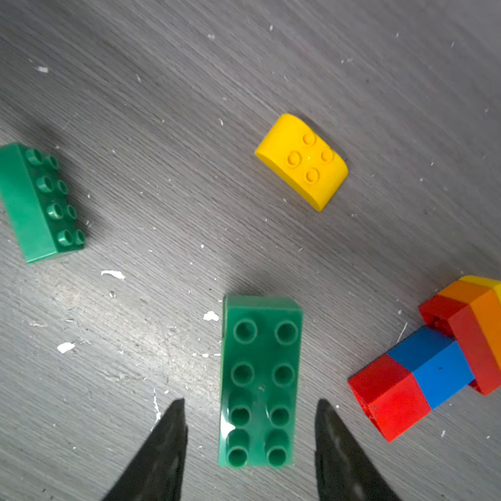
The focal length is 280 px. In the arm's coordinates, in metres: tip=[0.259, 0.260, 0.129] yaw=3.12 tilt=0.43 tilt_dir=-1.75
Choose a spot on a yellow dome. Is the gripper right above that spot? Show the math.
Yellow dome: at (302, 160)
Spot straight below the gripper: (256, 394)
Gap right in the image ≈ 0.036 m
Gap up in the image ≈ 0.104 m
Image right, in the arm's axes = (cos(yaw), sin(yaw)) = (cos(3.12), sin(3.12)) = (-1.000, 0.022)
Image up, in the arm's axes = (-sin(yaw), cos(yaw)) = (-0.022, -1.000)
Move = gap right * image right + gap up * image up = 0.036 * (-1.000, 0.022) + 0.104 * (-0.022, -1.000) = (-0.038, -0.103) m
Target = tip + move = (0.259, 0.260) + (-0.038, -0.103) = (0.221, 0.157) m
Distance to move = sqrt((-0.038)^2 + (-0.103)^2) = 0.110 m
Lined up (within 0.02 m)? 0.110 >= 0.02, so no
